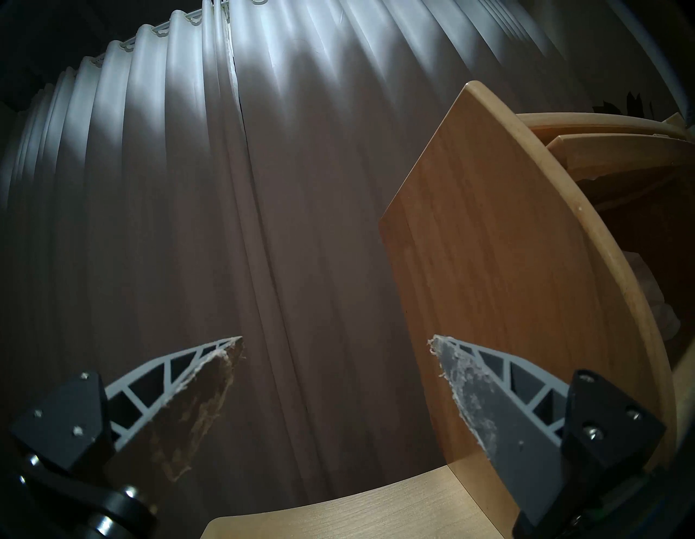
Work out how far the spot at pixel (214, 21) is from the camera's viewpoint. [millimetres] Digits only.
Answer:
1123
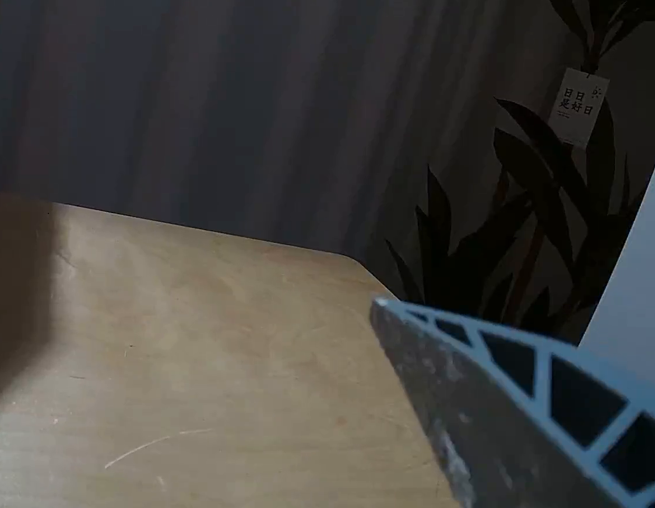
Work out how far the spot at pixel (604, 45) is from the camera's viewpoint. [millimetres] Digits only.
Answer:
1062
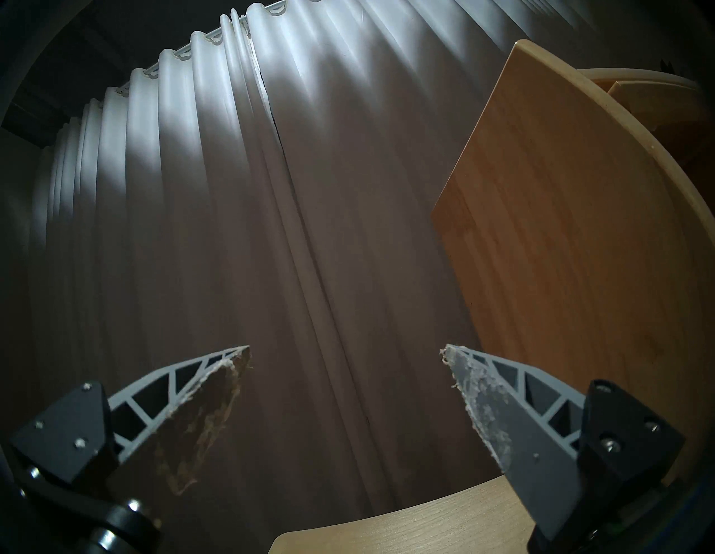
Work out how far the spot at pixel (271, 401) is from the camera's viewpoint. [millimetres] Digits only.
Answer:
899
